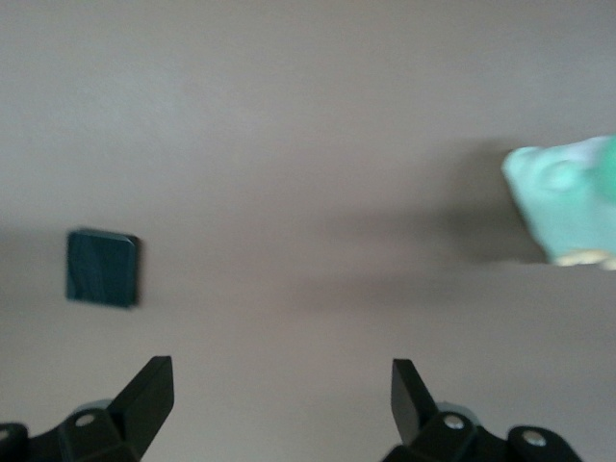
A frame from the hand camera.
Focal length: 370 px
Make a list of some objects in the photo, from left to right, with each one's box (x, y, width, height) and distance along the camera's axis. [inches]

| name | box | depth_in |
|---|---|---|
| dark teal square box | [66, 228, 74, 80] | 15.8 |
| turquoise plush toy | [502, 137, 114, 133] | 12.6 |

